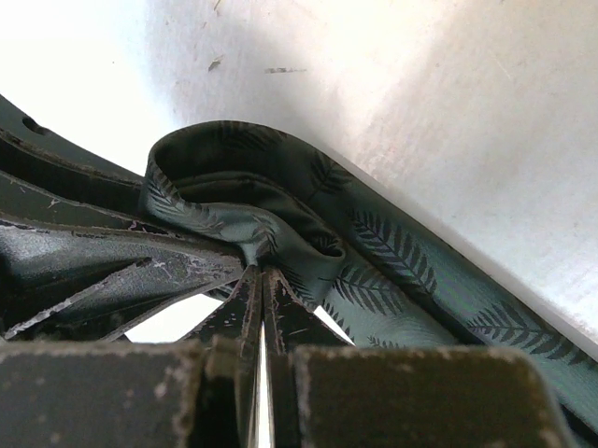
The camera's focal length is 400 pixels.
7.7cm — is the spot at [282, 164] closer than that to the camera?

Nope.

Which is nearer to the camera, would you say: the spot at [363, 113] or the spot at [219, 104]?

Of the spot at [219, 104] and the spot at [363, 113], the one nearer the lens is the spot at [363, 113].

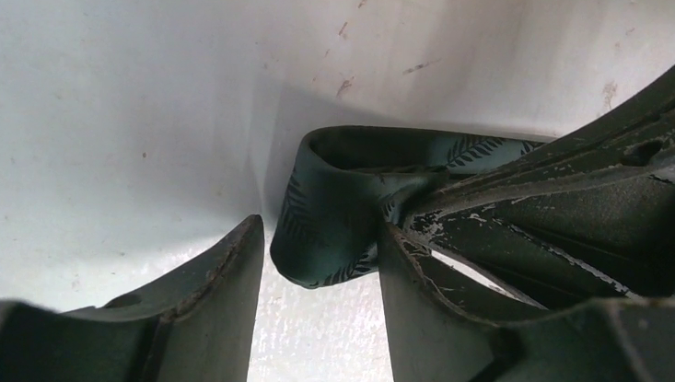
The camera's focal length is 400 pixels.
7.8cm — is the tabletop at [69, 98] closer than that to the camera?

Nope.

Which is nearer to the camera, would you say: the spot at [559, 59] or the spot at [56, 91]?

Of the spot at [56, 91] and the spot at [559, 59], the one nearer the lens is the spot at [56, 91].

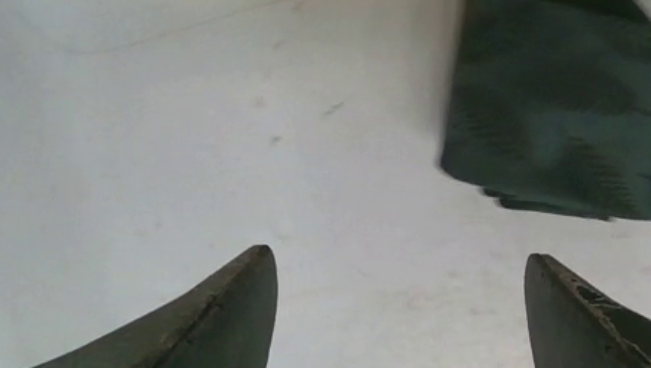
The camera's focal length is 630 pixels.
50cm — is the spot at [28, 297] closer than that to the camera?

Yep.

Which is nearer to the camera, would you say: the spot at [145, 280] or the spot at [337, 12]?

Of the spot at [337, 12] and the spot at [145, 280], the one nearer the lens is the spot at [337, 12].

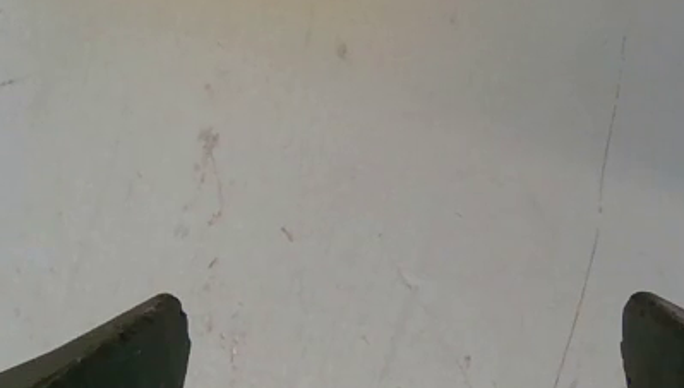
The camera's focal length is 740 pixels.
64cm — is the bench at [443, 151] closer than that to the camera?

Yep.

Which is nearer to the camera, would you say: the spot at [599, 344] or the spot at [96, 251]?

Of the spot at [96, 251] and the spot at [599, 344], the one nearer the lens is the spot at [599, 344].

